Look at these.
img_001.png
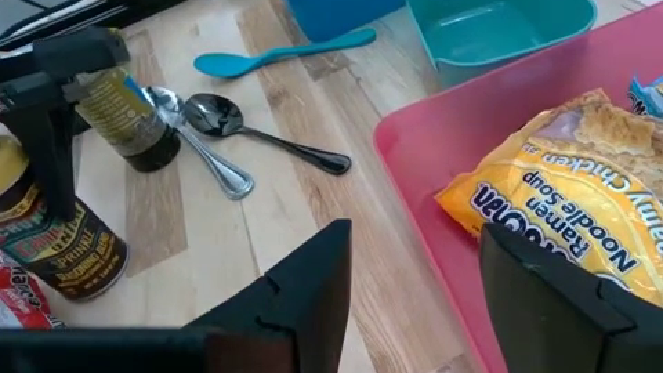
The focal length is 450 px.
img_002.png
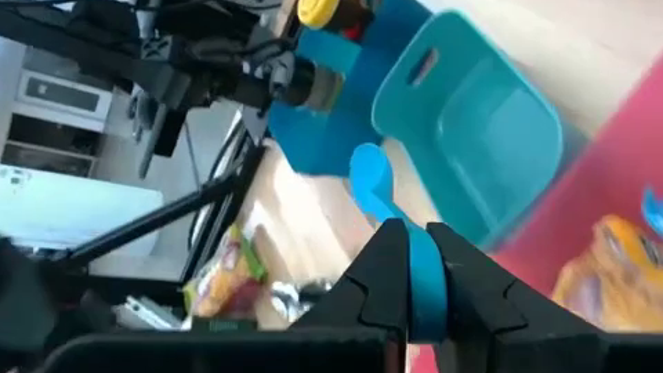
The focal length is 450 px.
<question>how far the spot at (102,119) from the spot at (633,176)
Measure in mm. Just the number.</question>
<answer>5152</answer>
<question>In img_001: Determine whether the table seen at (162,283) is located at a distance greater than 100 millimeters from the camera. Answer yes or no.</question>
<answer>Yes.</answer>
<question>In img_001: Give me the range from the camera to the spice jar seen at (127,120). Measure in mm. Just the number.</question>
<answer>355</answer>
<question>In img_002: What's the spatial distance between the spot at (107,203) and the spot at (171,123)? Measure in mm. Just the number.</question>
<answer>3290</answer>
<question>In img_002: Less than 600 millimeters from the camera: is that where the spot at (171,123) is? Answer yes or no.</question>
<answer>No.</answer>
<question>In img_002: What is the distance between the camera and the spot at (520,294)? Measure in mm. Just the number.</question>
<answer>66</answer>
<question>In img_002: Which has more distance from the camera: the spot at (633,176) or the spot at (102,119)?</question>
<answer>spot at (102,119)</answer>
